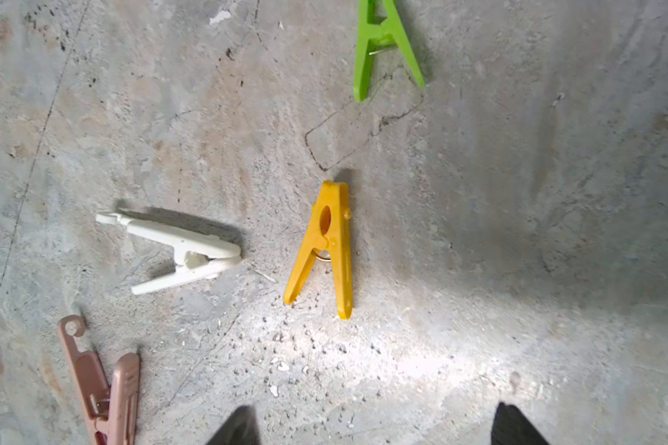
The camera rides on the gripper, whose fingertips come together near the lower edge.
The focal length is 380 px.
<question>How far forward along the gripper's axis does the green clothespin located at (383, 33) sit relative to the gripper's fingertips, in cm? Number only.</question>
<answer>10.7</answer>
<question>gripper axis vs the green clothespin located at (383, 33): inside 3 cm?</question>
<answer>no</answer>
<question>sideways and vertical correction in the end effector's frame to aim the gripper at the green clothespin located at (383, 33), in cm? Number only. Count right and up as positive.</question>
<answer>0.5, 7.8</answer>
